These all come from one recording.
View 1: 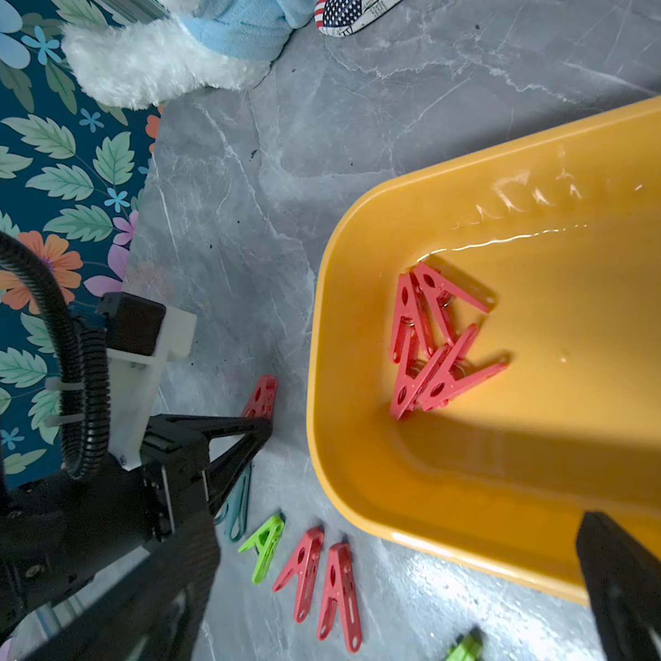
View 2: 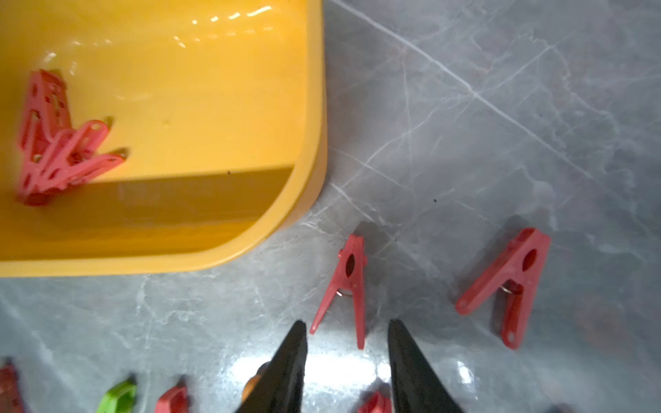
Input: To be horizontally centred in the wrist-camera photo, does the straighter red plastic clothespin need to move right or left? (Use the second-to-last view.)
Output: left
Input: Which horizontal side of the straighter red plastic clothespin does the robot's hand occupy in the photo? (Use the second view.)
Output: right
